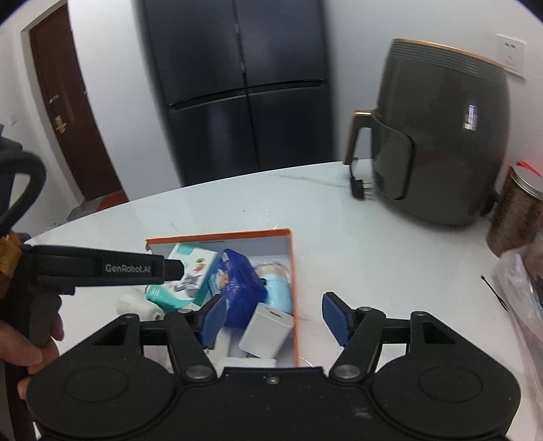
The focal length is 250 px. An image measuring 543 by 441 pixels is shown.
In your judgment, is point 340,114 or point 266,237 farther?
point 340,114

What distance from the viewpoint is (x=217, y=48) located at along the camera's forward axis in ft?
2.96

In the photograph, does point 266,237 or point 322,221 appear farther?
point 322,221

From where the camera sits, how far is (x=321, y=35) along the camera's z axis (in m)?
0.92

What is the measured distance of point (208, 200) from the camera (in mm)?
507

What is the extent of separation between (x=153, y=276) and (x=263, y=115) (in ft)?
3.95

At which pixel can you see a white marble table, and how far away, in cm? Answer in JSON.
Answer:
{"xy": [238, 204], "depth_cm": 48.6}

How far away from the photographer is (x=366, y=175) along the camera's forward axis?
1.620ft

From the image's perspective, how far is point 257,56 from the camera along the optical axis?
957mm

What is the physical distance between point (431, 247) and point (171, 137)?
1247 mm

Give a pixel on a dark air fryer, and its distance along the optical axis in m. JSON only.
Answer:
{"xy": [441, 142], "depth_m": 0.278}

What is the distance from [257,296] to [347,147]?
1.154 feet

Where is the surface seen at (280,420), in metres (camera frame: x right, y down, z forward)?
(0.001, 0.037, 0.042)

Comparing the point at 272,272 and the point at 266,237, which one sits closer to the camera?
the point at 272,272

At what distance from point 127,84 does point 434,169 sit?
125.7 centimetres

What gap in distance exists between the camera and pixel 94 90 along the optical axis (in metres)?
0.85

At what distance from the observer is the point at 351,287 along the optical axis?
0.32m

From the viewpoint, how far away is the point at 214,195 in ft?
1.71

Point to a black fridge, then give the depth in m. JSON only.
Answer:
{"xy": [238, 88], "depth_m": 1.051}

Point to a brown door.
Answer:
(64, 112)

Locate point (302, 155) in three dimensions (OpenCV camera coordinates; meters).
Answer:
(0.159, -0.458, 1.336)
